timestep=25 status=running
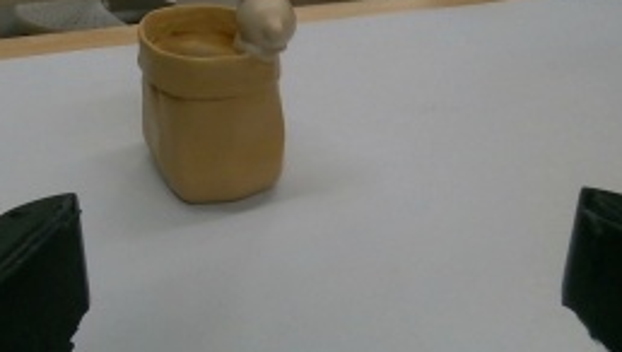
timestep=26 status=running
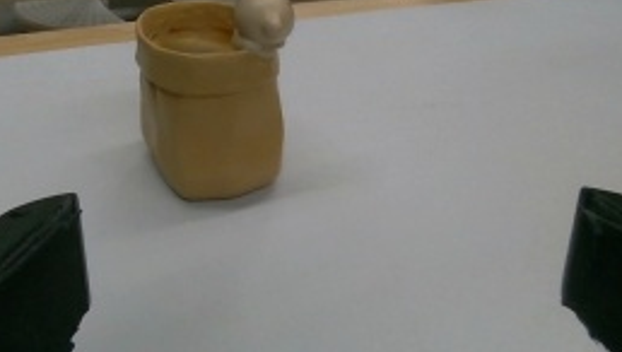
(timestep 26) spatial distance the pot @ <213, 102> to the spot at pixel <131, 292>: 9 centimeters
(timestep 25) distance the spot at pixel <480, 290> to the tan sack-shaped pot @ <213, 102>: 15 centimeters
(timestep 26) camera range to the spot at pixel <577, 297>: 9 centimeters
